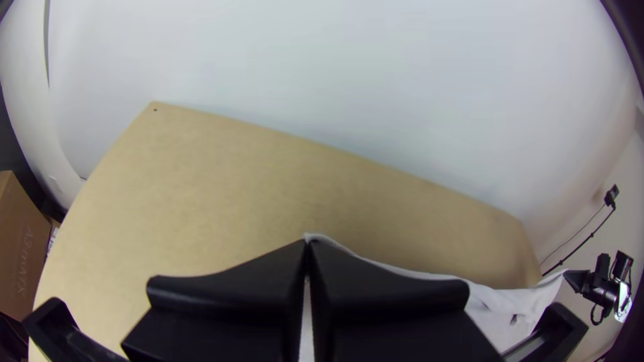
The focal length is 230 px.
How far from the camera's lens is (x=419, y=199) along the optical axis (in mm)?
423

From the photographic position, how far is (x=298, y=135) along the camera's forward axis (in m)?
0.427

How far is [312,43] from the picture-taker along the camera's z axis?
0.989ft

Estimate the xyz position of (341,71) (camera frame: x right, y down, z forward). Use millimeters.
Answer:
(55, -179, 337)

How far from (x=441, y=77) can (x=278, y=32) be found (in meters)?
0.284

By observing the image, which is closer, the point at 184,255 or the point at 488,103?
the point at 184,255

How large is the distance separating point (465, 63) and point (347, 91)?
231 mm

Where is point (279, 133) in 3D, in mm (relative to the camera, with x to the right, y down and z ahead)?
(-49, -87, 399)

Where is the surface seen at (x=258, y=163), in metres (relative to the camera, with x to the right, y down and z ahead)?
(-0.072, -0.030, 0.336)

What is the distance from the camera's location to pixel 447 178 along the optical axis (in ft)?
1.697

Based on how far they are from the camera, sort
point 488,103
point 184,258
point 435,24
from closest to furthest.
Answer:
point 184,258 < point 435,24 < point 488,103

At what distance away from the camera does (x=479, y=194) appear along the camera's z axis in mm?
565

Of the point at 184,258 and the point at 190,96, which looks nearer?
the point at 184,258

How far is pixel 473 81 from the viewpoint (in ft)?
1.058

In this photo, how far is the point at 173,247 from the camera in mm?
214

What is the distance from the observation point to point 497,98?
337 millimetres

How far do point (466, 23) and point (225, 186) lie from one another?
0.459m

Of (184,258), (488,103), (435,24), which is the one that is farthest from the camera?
(488,103)

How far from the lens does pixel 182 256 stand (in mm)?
212

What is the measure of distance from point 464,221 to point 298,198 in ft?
1.306

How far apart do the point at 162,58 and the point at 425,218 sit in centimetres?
55.3

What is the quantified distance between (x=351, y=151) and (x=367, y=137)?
4.4 centimetres

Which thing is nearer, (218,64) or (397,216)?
(218,64)
